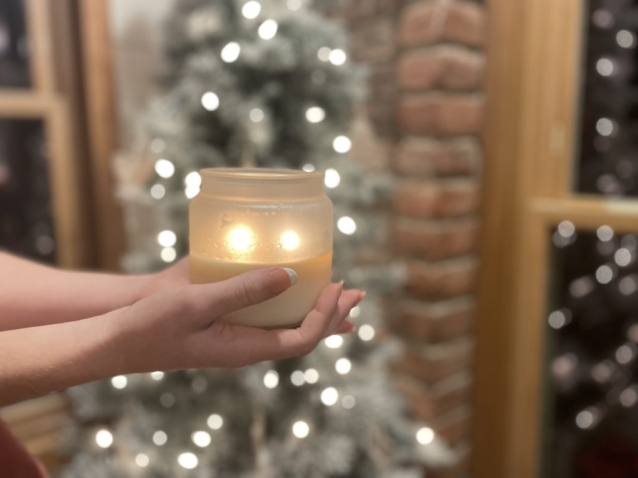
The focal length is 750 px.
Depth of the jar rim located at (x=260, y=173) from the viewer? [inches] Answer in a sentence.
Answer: The distance from the camera to the jar rim located at (x=260, y=173) is 20.5 inches.
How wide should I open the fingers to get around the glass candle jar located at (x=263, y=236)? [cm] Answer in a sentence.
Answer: The real width of the glass candle jar located at (x=263, y=236) is roughly 10.8 centimetres.
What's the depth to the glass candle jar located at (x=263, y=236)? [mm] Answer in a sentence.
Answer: The distance between the lens and the glass candle jar located at (x=263, y=236) is 501 millimetres.
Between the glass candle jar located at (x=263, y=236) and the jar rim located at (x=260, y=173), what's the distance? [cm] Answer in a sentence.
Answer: The real-world distance between the glass candle jar located at (x=263, y=236) and the jar rim located at (x=260, y=173) is approximately 4.9 centimetres.
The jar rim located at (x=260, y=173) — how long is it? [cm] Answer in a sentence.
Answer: The overall length of the jar rim located at (x=260, y=173) works out to 8.5 centimetres.
